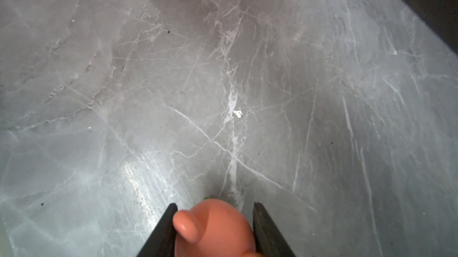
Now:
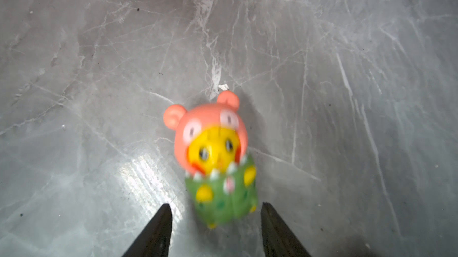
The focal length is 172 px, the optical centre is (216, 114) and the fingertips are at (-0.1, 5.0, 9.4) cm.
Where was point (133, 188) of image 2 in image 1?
[146, 194]
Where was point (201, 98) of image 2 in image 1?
[216, 120]
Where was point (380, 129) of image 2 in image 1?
[376, 172]
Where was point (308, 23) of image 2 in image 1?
[320, 65]
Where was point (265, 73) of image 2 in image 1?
[276, 106]
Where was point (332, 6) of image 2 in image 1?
[342, 53]
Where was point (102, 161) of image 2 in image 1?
[121, 165]
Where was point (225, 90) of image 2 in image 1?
[239, 116]
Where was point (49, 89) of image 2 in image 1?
[81, 92]
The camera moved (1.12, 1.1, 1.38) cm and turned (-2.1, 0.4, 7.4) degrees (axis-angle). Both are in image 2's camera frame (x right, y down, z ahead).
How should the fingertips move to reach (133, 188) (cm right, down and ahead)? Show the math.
Same point in image 1: (146, 194)
Lens distortion: small
Corrected for the turn = (146, 194) rotated by (2.1, -0.4, -7.4) degrees = (156, 195)
Disparity in x = 156 - 133 = 23 px
Pixels from centre = 156 - 216 = -60 px
Depth = (focal length · move right - pixels from centre · move ahead) / disparity = (172 · 1.12 - (-60) · 1.38) / 23 = (192.64 - (-82.8)) / 23 = 275.44 / 23 = 12.0 cm
Right of the camera ≈ -5.8 cm
Down from the camera ≈ 4.8 cm
From the fingertips = (right, down, depth) - fingertips = (-5.8, 4.8, 12.0) - (-0.1, 5.0, 9.4) = (-5.7, -0.2, 2.6) cm
Between the fingers? no
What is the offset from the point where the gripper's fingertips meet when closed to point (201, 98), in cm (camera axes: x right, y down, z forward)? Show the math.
Same point in image 1: (216, 120)
Lens distortion: small, but non-square pixels can throw off triangulation
Depth by eye ≈ 13.2 cm
Right of the camera = (x - centre x) · depth / focal length = (201 - 216) · 13.2 / 172 = -1.2 cm
Down from the camera = (y - centre y) · depth / focal length = (98 - 114) · 13.2 / 172 = -1.2 cm
From the fingertips = (right, down, depth) - fingertips = (-1.2, -1.2, 13.2) - (-0.1, 5.0, 9.4) = (-1.1, -6.2, 3.8) cm
Between the fingers? no
